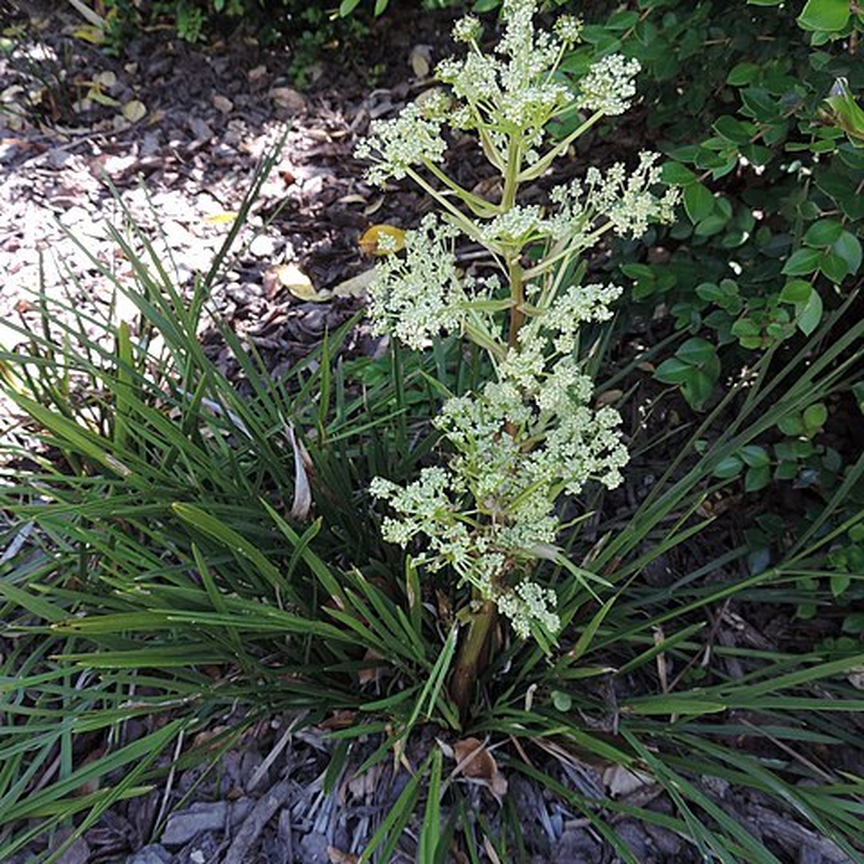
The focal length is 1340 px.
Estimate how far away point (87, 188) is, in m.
1.418
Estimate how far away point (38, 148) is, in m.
1.486
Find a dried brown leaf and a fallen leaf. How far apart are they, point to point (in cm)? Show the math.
Dried brown leaf: pixel (479, 765), depth ≈ 90.1 cm
Fallen leaf: pixel (292, 283), depth ≈ 129.3 cm
Gap across the image ≈ 40.3 cm
Depth gap = 129.3 − 90.1 = 39.2 cm
Distance = √(gap across the image² + depth gap²) = √(40.3² + 39.2²) = 56.2 cm
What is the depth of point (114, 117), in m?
1.556
